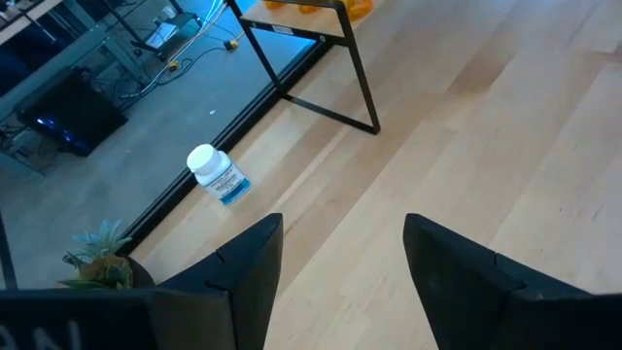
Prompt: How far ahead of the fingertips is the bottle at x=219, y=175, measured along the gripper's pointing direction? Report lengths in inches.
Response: 11.3

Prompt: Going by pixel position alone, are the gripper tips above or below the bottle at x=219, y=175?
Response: below

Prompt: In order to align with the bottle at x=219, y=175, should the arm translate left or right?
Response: left

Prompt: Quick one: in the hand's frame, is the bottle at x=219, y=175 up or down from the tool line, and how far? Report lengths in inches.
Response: 3.2 down

